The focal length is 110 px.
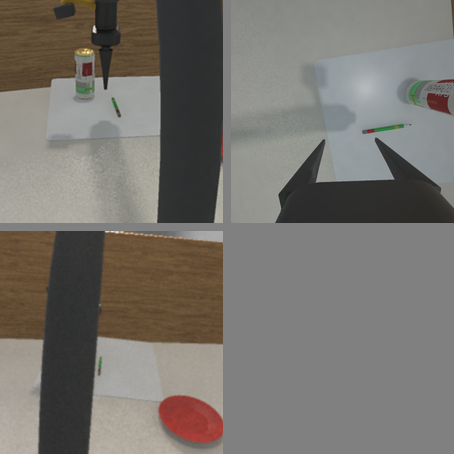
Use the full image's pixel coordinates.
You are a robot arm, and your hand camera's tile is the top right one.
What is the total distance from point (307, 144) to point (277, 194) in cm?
20.1

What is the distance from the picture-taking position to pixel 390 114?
0.261 m

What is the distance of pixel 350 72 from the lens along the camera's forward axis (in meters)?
0.240

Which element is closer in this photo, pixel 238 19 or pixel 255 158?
pixel 238 19

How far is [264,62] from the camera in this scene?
0.792ft

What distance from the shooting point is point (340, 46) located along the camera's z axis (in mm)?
230

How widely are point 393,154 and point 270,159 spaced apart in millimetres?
327

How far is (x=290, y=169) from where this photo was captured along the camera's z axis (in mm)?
309

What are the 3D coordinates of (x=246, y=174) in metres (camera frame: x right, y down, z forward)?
(-0.277, 0.183, 0.316)

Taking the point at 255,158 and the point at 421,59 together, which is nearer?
the point at 421,59

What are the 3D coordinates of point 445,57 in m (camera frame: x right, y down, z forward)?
(0.218, -0.115, 0.229)

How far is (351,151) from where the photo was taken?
0.945 ft

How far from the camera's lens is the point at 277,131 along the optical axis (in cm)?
28.1

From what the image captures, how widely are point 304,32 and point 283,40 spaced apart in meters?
0.048

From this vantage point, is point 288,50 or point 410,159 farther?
point 410,159

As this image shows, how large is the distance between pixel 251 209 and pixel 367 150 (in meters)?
0.422

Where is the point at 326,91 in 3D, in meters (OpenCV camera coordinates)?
(-0.036, -0.045, 0.252)

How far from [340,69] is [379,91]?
10.0 cm

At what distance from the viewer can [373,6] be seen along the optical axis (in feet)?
0.695

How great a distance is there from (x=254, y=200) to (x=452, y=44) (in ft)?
2.175

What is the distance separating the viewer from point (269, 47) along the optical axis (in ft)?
0.766
